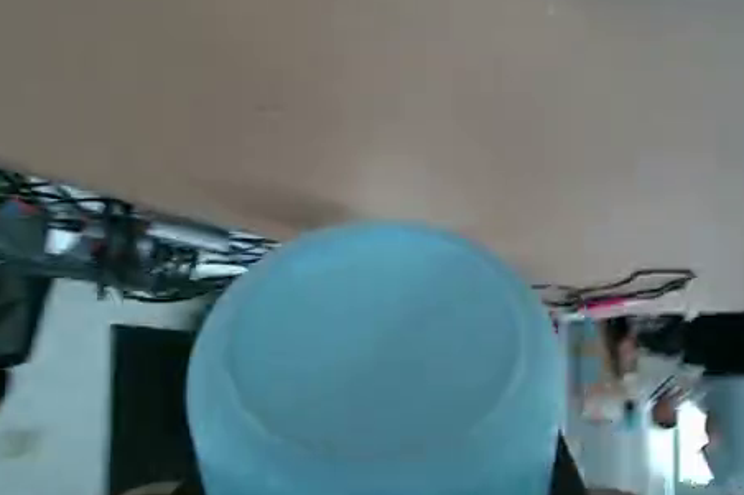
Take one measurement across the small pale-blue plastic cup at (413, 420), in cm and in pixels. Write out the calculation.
Physical size ≈ 5.6 cm
Endpoints: (188, 420), (562, 420)
Size in the image = 562 - 188 = 374 px
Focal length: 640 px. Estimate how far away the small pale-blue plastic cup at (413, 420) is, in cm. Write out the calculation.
Depth = focal length · physical size / size in the image = 640 · 5.6 / 374 = 9.6 cm
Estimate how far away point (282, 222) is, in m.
0.66
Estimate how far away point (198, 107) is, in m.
0.39
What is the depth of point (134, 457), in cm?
100.1
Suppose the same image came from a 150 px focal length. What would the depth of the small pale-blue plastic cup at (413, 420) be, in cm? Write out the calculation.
Depth = focal length · physical size / size in the image = 150 · 5.6 / 374 = 2.2 cm
